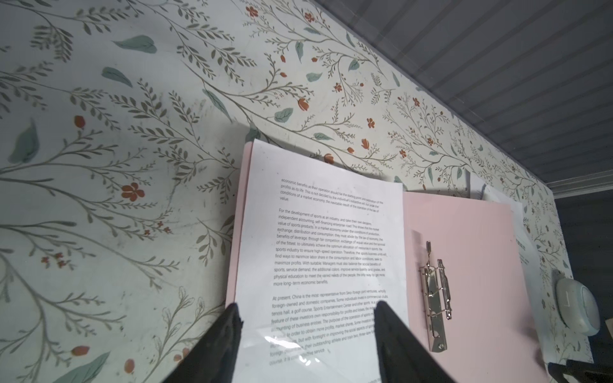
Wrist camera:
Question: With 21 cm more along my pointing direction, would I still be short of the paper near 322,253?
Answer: No

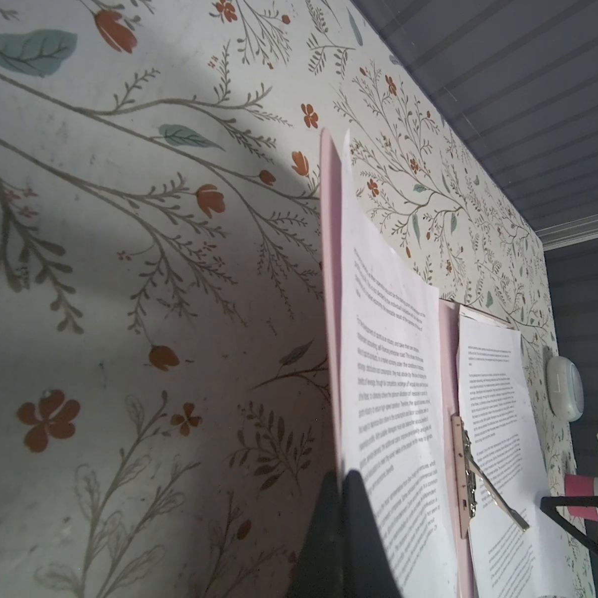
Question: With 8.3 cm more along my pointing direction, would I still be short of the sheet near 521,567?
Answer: Yes

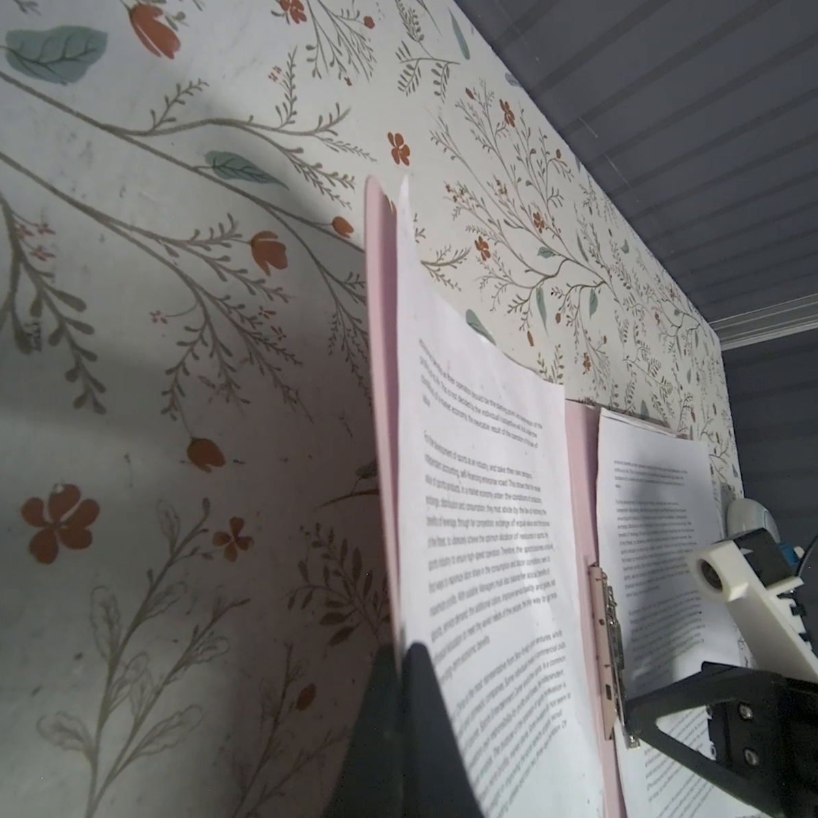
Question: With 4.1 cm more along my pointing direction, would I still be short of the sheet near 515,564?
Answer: Yes

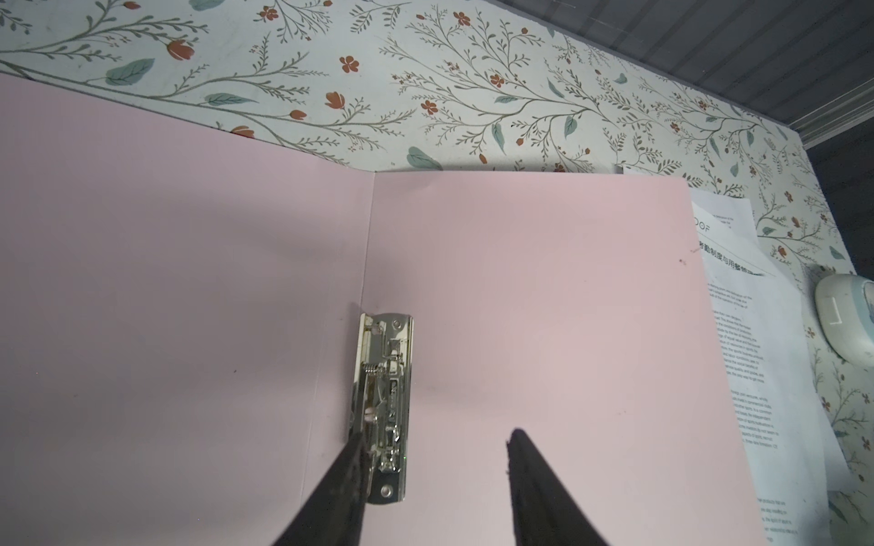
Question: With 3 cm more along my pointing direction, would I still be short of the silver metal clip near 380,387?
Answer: Yes

